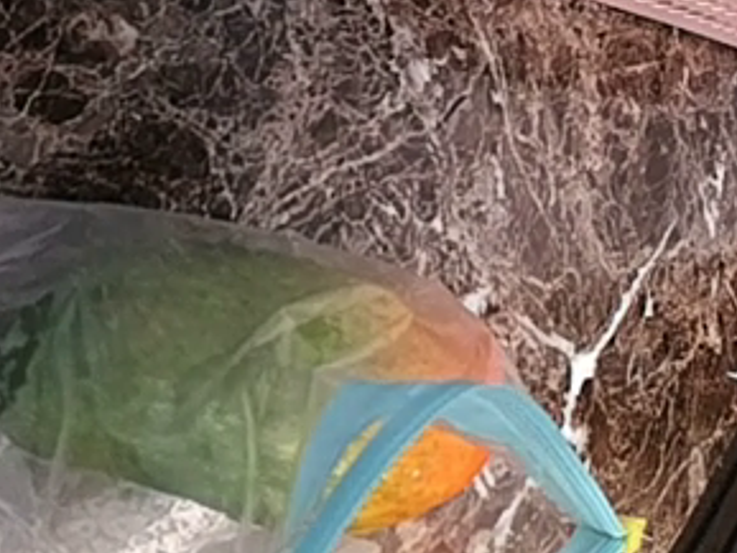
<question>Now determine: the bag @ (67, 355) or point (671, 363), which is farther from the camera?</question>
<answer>point (671, 363)</answer>
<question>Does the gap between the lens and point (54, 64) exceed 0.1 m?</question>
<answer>Yep.</answer>
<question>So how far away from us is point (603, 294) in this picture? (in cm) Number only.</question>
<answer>35.2</answer>
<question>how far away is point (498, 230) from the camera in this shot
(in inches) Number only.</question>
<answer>12.3</answer>
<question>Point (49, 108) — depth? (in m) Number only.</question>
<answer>0.208</answer>
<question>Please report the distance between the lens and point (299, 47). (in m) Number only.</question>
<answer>0.262</answer>
